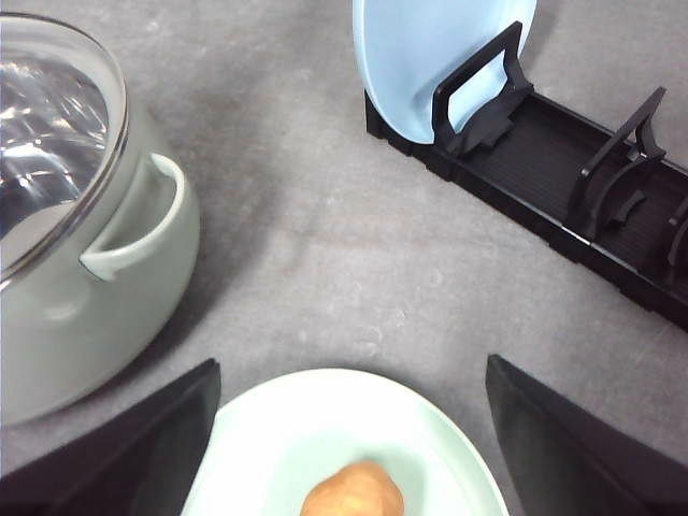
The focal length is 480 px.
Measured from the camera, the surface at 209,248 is 0.39 m away.
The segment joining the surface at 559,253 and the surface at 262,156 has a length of 0.26 m.
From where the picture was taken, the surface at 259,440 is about 0.30 m away.
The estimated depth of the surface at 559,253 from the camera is 0.36 m.
